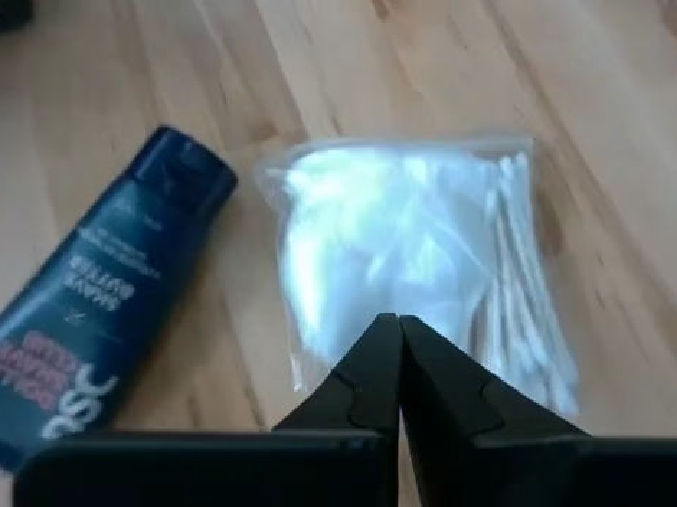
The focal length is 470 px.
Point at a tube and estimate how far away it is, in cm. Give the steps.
Pixel: (32, 388)
Endpoints: (41, 268), (143, 357)
Size in pixels = √((143 - 41)² + (357 - 268)²) = 135 px
True size ≈ 3.7 cm
Depth = focal length × true size / size in pixels = 470 × 3.7 / 135 = 12.9 cm
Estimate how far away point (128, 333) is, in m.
0.13
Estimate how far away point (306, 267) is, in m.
0.15
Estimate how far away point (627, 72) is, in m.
0.19
